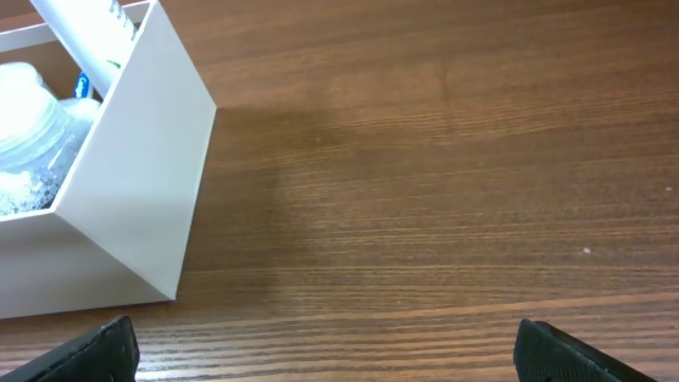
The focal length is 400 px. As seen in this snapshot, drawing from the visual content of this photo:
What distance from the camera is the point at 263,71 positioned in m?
0.383

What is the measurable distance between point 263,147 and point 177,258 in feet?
0.360

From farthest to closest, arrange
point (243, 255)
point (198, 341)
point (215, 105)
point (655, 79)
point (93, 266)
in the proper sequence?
point (215, 105)
point (655, 79)
point (243, 255)
point (198, 341)
point (93, 266)

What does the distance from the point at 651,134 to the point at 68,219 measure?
340 mm

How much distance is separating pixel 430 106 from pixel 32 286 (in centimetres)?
29.0

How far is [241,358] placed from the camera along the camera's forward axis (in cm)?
21.9

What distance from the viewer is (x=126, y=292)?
0.768 feet

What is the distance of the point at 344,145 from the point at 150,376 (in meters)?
0.197

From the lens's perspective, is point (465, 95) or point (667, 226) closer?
point (667, 226)

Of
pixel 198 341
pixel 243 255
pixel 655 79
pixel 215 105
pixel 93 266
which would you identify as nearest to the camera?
pixel 93 266

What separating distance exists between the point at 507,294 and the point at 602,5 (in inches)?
11.65

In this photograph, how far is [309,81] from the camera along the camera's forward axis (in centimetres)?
36.0

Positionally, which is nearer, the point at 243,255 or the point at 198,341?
the point at 198,341

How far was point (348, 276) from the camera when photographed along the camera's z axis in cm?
23.8

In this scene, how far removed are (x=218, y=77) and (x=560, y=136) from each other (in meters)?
0.306

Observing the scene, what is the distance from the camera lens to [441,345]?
204mm

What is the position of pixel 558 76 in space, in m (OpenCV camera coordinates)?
(0.170, -0.089, 0.306)

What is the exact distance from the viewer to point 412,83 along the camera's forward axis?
0.333 meters

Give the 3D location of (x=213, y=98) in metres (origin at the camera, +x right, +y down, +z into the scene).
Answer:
(-0.118, -0.087, 0.371)

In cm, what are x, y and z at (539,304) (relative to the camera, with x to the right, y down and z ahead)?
(10.5, 6.0, 20.8)

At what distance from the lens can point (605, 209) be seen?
0.233 m

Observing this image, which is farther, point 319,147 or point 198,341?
point 319,147

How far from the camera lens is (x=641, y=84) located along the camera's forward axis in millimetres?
287
